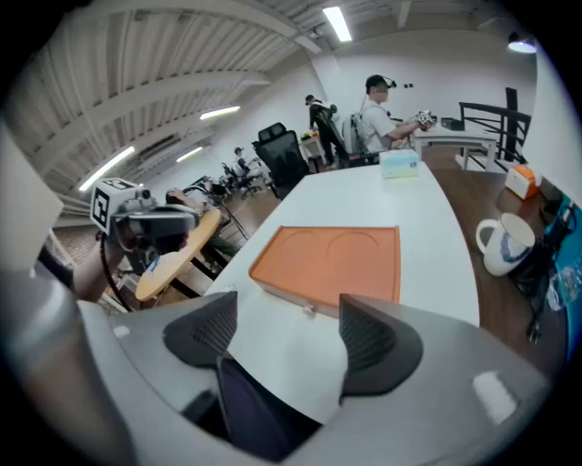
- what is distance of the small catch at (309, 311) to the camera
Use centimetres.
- 22.1 centimetres
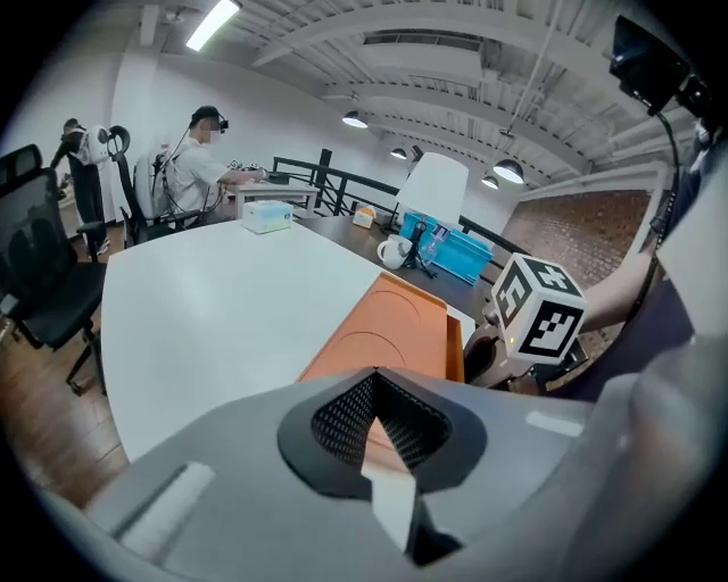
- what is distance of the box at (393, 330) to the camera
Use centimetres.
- 22.7 centimetres
